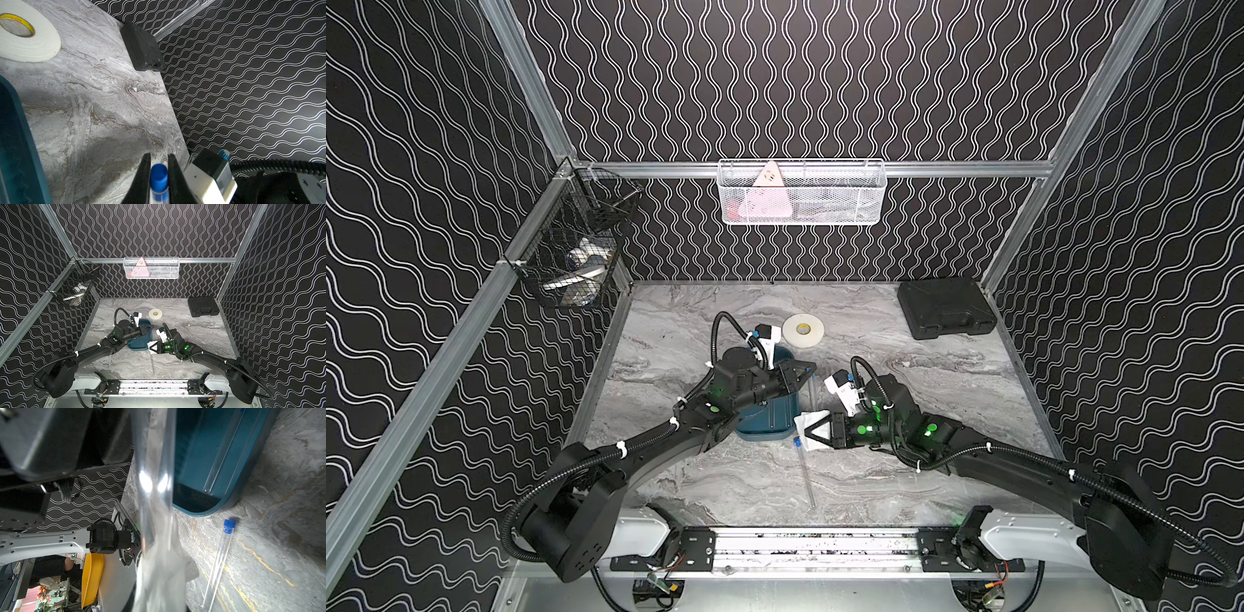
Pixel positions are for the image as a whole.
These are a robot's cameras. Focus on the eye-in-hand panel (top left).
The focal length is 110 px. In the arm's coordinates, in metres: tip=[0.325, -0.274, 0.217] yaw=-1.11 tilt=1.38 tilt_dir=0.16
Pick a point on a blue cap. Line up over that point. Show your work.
Blue cap: pixel (158, 173)
Going straight down, the gripper lands at: (52, 184)
Gap right in the image ≈ -0.017 m, ignoring height (the point only appears right of the landing spot because of the viewpoint)
Gap up in the image ≈ -0.012 m, ignoring height (the point only appears above the landing spot because of the viewpoint)
Image right, in the arm's axes = (cos(yaw), sin(yaw)) = (cos(-1.11), sin(-1.11)) = (0.445, -0.896)
Image up, in the arm's axes = (-sin(yaw), cos(yaw)) = (0.896, 0.445)
Move = gap right × image right + gap up × image up = -0.017 × (0.445, -0.896) + (-0.012) × (0.896, 0.445) = (-0.018, 0.010) m
Goal = tip + move = (0.325, -0.274) + (-0.018, 0.010) = (0.307, -0.264) m
Length of the move = √((-0.018)² + 0.010²) = 0.021 m
Lined up to begin with (within 0.02 m)? 0.021 ≥ 0.02, so no
